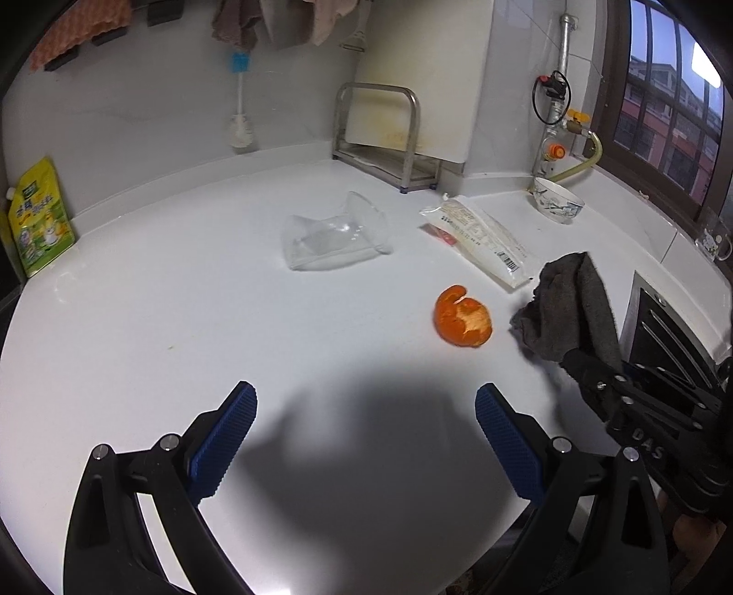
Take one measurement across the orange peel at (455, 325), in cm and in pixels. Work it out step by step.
True span ≈ 3.9 cm
Opposite edges: (443, 339), (478, 301)
Apparent span = √((478 − 443)² + (339 − 301)²) = 52 px
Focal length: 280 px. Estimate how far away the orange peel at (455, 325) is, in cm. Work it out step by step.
Distance from the camera = focal length × true span ÷ apparent span = 280 × 3.9 ÷ 52 = 21.0 cm
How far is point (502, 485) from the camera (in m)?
0.13
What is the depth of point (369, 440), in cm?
15.2
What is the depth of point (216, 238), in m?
0.28
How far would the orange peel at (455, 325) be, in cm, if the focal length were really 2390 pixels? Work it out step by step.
Distance from the camera = focal length × true span ÷ apparent span = 2390 × 3.9 ÷ 52 = 179.2 cm
